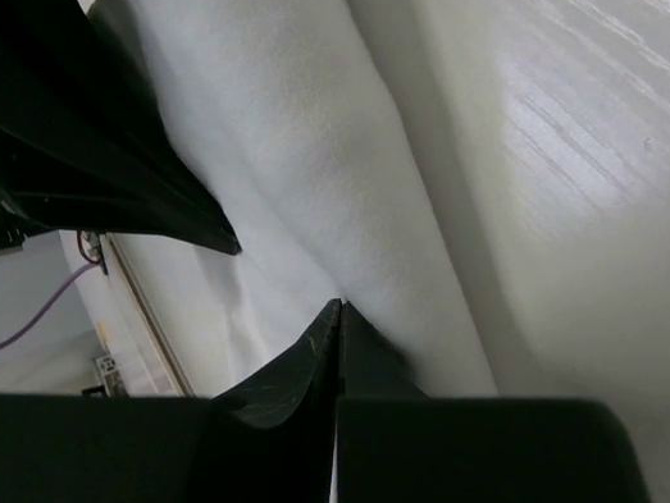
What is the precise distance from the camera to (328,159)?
0.110 meters

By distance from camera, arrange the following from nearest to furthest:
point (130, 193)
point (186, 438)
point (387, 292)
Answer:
point (186, 438)
point (387, 292)
point (130, 193)

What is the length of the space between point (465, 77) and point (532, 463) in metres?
0.080

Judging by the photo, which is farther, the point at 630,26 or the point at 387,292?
the point at 387,292

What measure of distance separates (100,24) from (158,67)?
0.038 m

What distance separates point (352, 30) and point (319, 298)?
7.5 cm

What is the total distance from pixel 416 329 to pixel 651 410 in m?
0.048

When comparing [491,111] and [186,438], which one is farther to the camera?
[491,111]

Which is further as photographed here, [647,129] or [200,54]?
[200,54]

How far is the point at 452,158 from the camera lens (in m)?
0.104

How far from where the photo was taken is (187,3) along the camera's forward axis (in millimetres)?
116

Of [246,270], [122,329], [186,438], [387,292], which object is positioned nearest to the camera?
[186,438]

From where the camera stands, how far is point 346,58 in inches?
4.26

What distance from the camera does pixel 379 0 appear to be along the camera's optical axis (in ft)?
0.349

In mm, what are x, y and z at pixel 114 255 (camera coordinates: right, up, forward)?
(-217, -4, 506)

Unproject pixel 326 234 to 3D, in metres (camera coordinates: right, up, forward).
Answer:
(-0.002, 0.004, 0.117)

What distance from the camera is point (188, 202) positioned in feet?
0.599

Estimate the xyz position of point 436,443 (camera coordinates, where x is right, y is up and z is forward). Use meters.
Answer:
(0.007, -0.012, 0.032)

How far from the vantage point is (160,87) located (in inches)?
6.17

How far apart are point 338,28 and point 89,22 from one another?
9.3 centimetres

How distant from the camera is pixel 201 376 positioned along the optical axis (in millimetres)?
385

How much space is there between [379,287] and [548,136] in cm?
4.9

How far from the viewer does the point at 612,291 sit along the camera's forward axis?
83 mm
